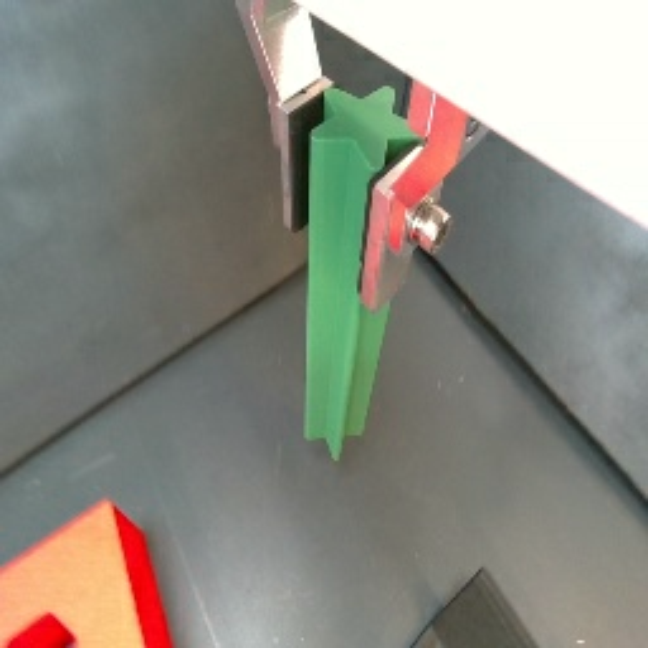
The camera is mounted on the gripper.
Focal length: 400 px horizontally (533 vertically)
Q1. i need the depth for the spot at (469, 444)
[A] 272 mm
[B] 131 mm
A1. [A] 272 mm

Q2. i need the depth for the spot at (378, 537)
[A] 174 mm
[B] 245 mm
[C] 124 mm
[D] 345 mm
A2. [B] 245 mm

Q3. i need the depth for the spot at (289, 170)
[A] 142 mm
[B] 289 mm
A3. [A] 142 mm

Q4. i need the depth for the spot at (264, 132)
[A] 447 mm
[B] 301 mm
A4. [B] 301 mm

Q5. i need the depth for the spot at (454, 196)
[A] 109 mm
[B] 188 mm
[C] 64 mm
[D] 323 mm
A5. [D] 323 mm

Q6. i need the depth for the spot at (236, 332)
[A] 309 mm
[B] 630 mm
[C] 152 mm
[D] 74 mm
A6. [A] 309 mm

